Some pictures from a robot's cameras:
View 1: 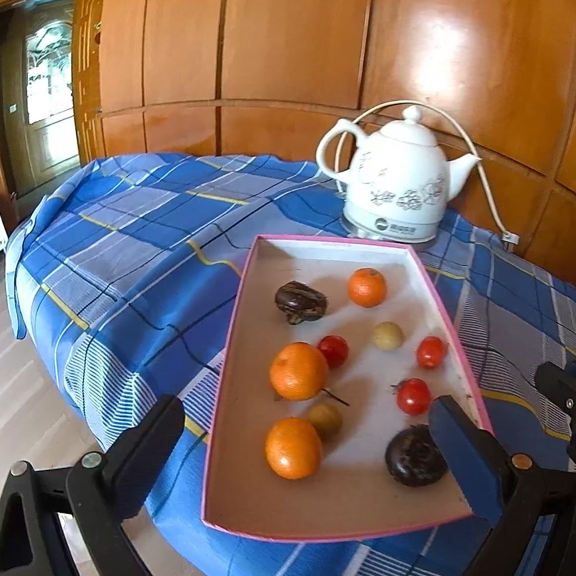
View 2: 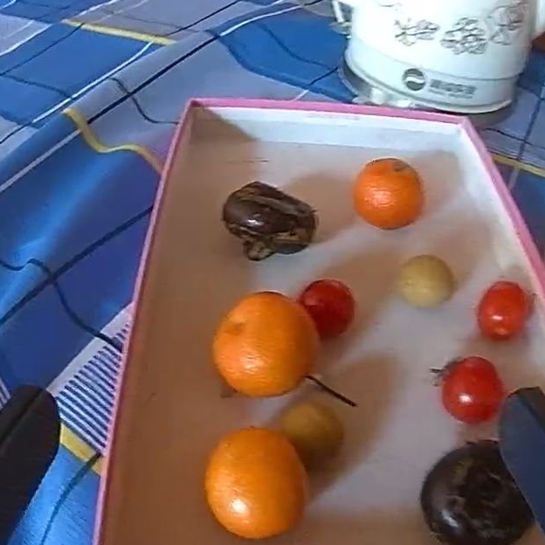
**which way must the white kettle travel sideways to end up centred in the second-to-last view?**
Left

